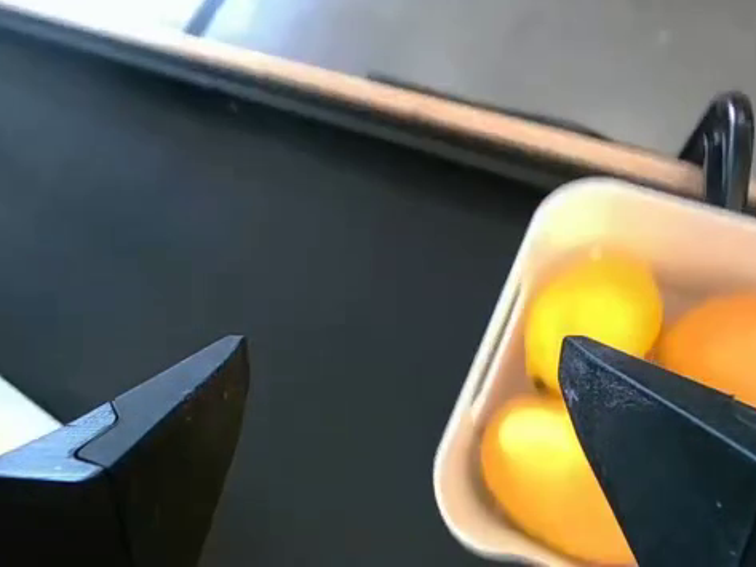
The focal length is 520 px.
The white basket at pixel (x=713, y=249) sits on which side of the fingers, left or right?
right

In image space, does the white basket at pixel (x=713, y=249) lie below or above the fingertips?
above

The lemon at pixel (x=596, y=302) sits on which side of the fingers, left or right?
right

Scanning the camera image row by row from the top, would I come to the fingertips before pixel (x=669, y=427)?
yes

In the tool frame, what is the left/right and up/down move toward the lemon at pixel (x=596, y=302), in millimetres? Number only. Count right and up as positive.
(79, -25)

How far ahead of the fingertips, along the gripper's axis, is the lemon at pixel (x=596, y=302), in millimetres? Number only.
94

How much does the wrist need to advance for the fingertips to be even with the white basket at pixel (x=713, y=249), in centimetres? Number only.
9.8

